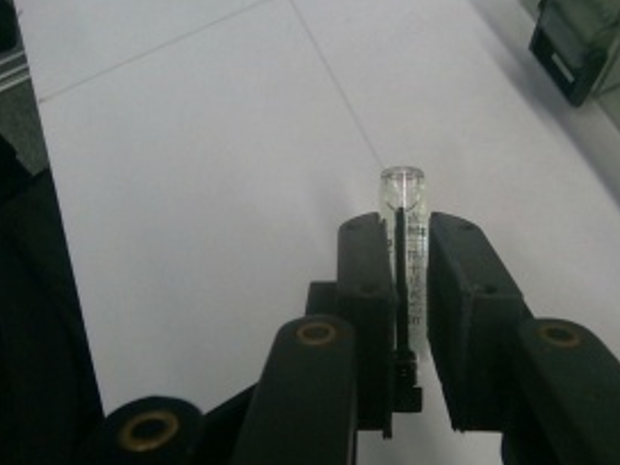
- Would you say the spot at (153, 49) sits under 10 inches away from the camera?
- yes
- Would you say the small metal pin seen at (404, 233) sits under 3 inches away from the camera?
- no
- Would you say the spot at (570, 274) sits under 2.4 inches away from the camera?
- no
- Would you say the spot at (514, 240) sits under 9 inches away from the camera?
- yes
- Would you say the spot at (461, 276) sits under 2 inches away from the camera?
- no
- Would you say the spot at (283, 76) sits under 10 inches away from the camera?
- yes
